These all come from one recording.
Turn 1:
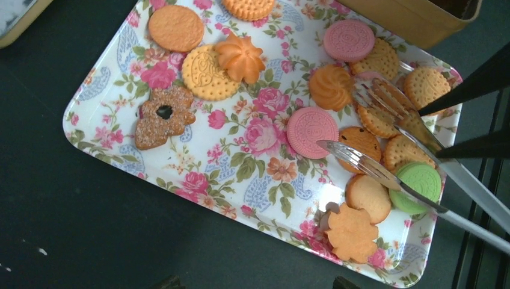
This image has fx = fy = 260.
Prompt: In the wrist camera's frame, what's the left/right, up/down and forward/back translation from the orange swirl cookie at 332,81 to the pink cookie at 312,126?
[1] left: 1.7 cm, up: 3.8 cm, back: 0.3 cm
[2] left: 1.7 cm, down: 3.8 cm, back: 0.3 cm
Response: 2

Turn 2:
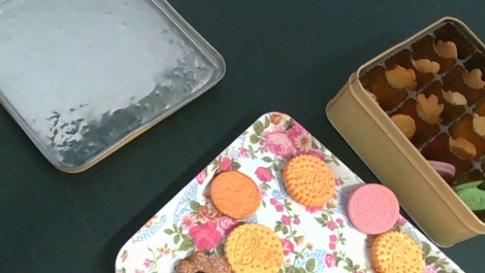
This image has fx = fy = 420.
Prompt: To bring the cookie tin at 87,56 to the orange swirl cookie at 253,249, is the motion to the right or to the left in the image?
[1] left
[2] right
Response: 2

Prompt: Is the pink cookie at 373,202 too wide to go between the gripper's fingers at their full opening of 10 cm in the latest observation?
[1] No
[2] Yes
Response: 1

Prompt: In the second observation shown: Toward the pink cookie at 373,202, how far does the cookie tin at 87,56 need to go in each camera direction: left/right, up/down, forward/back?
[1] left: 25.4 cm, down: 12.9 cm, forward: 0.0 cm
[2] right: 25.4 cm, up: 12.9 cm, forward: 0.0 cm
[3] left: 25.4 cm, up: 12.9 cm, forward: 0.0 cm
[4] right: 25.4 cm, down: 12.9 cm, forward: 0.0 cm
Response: 4

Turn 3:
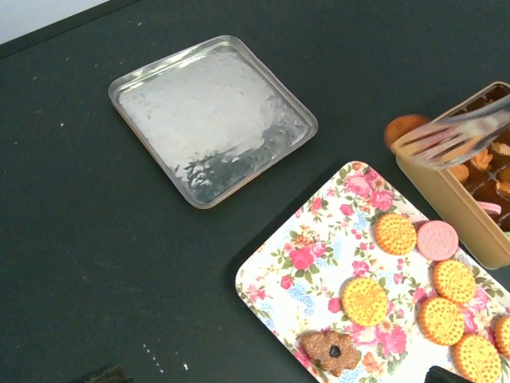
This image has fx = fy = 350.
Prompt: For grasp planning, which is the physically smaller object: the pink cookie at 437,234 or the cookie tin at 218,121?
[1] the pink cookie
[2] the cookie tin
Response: 1

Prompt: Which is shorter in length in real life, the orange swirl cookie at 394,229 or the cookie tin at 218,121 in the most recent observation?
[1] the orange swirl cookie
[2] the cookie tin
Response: 1

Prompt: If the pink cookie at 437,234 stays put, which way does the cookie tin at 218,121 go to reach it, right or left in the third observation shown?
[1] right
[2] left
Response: 1

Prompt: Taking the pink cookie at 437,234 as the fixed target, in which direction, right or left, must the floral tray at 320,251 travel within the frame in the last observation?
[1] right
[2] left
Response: 1

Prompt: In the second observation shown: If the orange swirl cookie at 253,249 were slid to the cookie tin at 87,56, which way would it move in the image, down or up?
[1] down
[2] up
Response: 2

